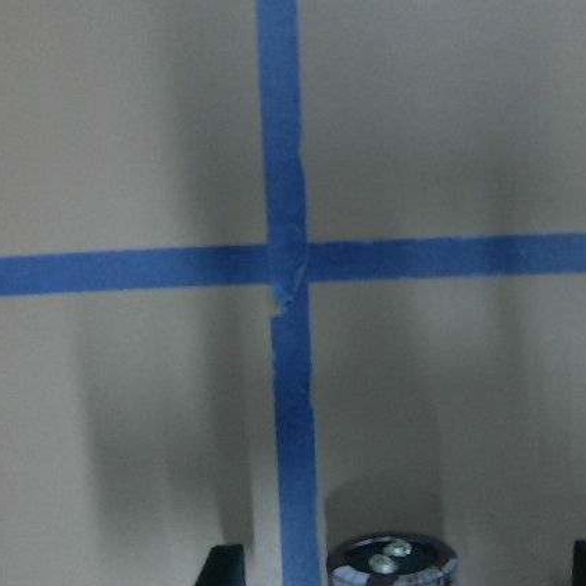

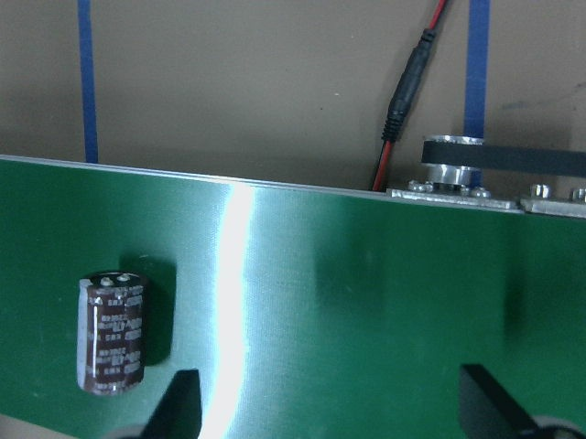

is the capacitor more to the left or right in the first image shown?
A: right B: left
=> A
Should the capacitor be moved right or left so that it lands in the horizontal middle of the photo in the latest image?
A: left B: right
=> B
